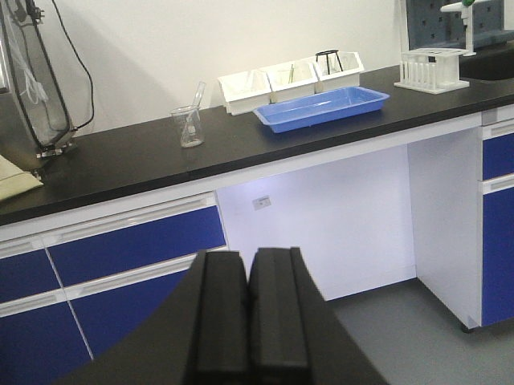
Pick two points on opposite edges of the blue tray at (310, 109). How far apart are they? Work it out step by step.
True span ≈ 32.3 cm
Edges: (261, 121), (383, 93)
Span in pixels = √((383 - 261)² + (121 - 93)²) = 125 px
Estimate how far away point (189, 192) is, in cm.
88.6
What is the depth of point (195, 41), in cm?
147.1
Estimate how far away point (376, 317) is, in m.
1.37
